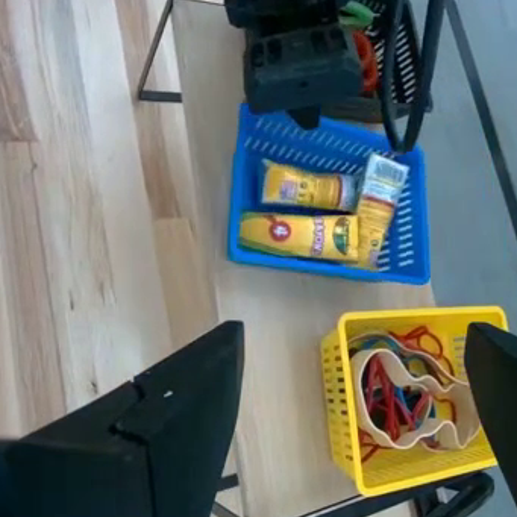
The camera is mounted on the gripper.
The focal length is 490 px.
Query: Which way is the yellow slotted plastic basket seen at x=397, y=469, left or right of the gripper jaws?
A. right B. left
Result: A
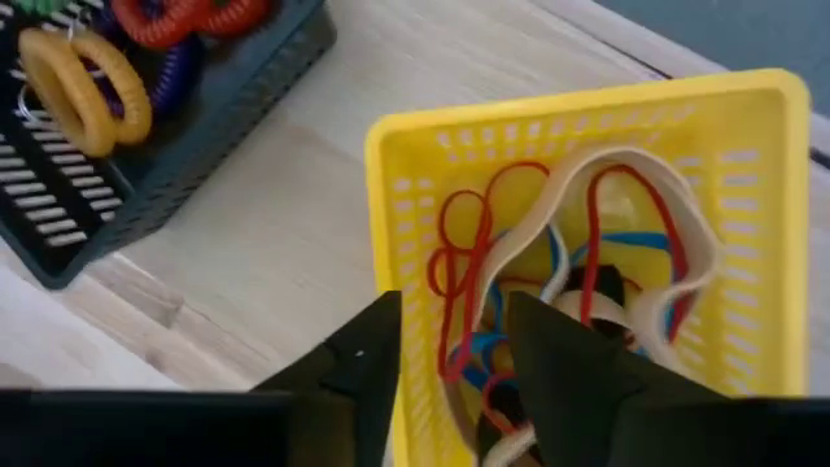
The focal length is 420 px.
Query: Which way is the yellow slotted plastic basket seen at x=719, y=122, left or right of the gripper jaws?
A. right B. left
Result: A
